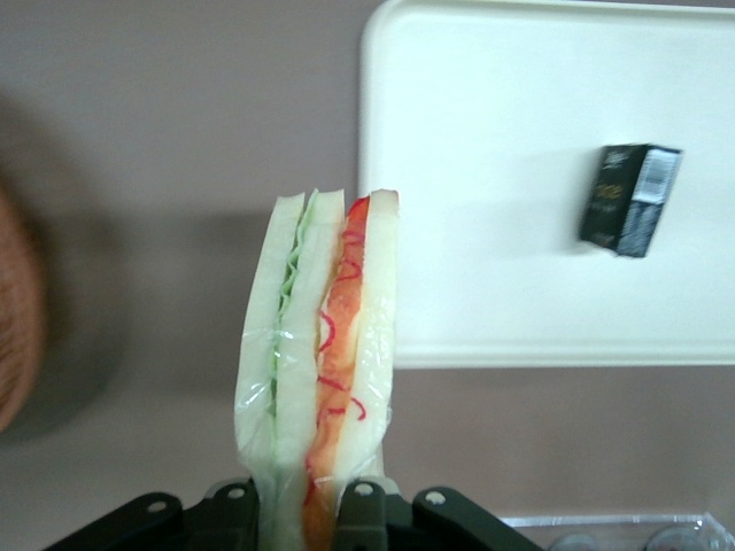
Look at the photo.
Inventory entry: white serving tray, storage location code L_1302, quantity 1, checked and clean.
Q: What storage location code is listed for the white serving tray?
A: The storage location code is L_1302.
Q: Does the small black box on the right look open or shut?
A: Shut
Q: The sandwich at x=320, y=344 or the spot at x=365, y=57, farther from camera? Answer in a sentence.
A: The spot at x=365, y=57 is farther.
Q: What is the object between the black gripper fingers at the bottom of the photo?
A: It is a sandwich in clear wrapping.
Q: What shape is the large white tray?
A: Rectangular with rounded corners
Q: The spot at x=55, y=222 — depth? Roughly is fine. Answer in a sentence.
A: The spot at x=55, y=222 sits about 13 inches away.
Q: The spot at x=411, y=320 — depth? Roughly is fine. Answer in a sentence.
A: I'd estimate 14 inches.
